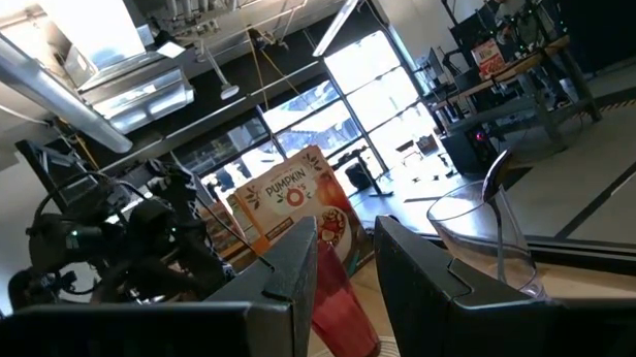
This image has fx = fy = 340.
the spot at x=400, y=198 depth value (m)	4.28
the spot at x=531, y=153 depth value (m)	3.38
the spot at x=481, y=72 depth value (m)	3.56
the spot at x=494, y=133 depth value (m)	4.01
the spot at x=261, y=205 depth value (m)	0.66
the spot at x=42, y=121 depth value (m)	3.44
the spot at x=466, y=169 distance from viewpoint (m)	4.09
